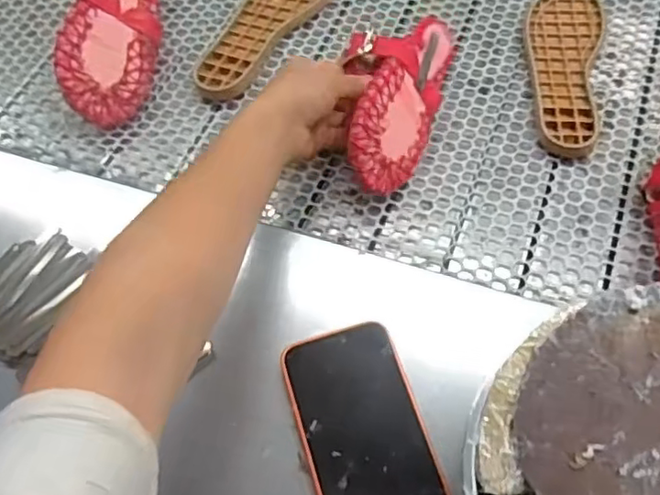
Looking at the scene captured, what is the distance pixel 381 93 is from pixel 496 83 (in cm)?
14.6

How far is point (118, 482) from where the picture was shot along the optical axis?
0.25 metres

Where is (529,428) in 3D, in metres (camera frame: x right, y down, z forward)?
(0.117, 0.106, 0.348)

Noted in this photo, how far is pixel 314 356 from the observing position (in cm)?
43.8

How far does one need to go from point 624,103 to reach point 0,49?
62.6cm

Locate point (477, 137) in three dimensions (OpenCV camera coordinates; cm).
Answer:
(13.8, -10.3, 57.5)

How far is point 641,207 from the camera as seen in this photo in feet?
1.71

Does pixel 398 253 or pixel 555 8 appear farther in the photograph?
pixel 555 8

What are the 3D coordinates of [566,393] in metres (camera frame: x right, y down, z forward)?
(0.141, 0.088, 0.354)

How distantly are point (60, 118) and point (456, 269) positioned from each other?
1.334 ft

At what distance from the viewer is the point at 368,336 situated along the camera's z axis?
44.0 cm

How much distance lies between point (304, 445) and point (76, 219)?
0.910 feet

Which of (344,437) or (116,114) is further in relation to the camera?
(116,114)

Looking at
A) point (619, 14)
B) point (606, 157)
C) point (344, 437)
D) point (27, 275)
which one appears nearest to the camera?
point (344, 437)

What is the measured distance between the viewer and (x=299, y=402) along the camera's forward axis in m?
0.42

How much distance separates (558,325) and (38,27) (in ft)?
2.00

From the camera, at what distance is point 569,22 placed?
628mm

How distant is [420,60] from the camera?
0.58 m

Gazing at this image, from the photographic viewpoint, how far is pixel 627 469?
0.33 metres

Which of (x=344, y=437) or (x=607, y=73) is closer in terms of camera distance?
(x=344, y=437)

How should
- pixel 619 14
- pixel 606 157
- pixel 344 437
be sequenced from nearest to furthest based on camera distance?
pixel 344 437
pixel 606 157
pixel 619 14

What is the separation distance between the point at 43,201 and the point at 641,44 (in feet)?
1.91

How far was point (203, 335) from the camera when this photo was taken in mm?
365
